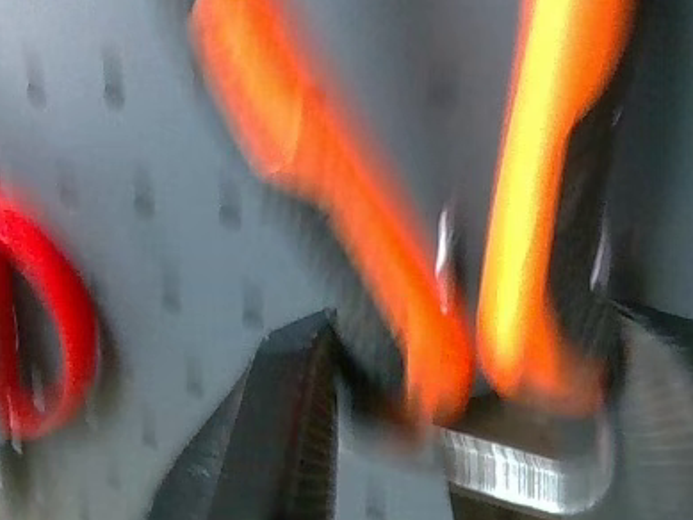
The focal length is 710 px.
What's the distance to the spot at column 54, row 248 from the camera position? A rough figure will do.
0.17 m

How far is the spot at column 325, row 221 from me, looking through this camera? A rough figure will do.
0.08 m

Identify whichever of the spot at column 88, row 43 and the spot at column 414, row 426 lies farther from the camera.
The spot at column 88, row 43

Let me know the depth of the spot at column 335, row 262. A rough figure will do.
0.09 m

